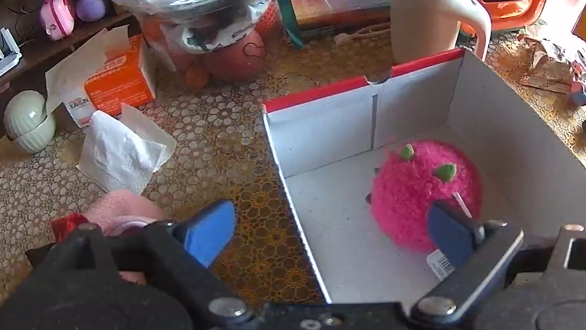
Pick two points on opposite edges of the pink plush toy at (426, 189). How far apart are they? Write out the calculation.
Physical span ≈ 9.1 cm
Edges: (378, 225), (468, 159)
Span in pixels = sqrt((468 - 378)^2 + (225 - 159)^2) = 112 px
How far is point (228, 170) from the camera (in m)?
0.365
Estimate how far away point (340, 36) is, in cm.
51.2
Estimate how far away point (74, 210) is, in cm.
32.6
